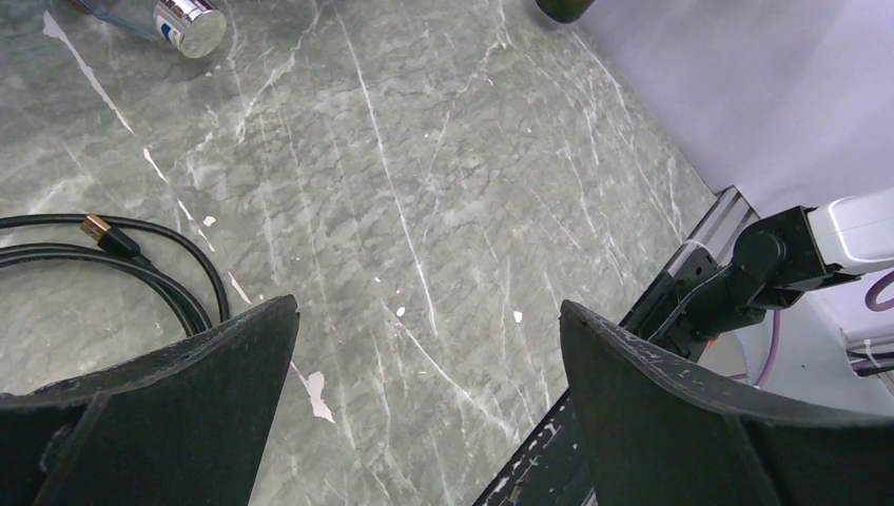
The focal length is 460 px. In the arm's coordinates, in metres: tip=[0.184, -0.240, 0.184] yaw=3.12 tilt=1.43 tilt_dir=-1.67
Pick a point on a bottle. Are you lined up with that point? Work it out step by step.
Bottle: pixel (181, 21)
Going straight down, the gripper lands at: (305, 403)
Error right in the image ≈ -0.119 m
Error up in the image ≈ 0.180 m
Image right, in the arm's axes = (cos(yaw), sin(yaw)) = (cos(3.12), sin(3.12)) = (-1.000, 0.022)
Image up, in the arm's axes = (-sin(yaw), cos(yaw)) = (-0.022, -1.000)
Move = error right * image right + error up * image up = -0.119 * (-1.000, 0.022) + 0.180 * (-0.022, -1.000) = (0.115, -0.183) m
Target = tip + move = (0.184, -0.240) + (0.115, -0.183) = (0.299, -0.423) m
Length of the move = sqrt(0.115^2 + (-0.183)^2) = 0.216 m
Lined up (within 0.02 m)? 0.216 >= 0.02, so no
